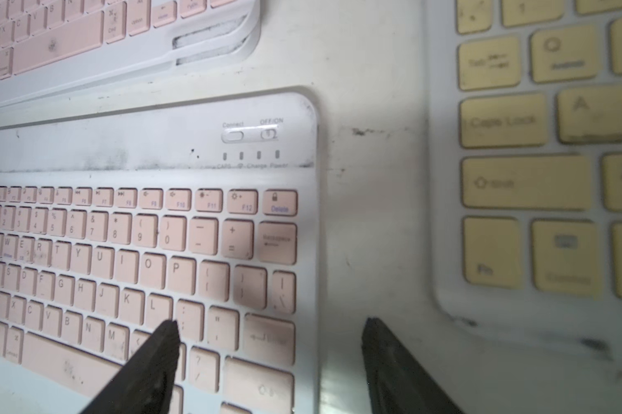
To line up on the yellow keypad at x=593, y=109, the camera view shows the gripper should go up.
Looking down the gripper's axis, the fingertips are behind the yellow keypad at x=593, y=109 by 0.7 inches.
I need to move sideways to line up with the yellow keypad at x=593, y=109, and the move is 3.6 inches to the right.
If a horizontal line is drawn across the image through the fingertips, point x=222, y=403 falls below it.
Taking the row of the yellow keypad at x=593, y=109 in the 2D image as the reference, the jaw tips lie below it.
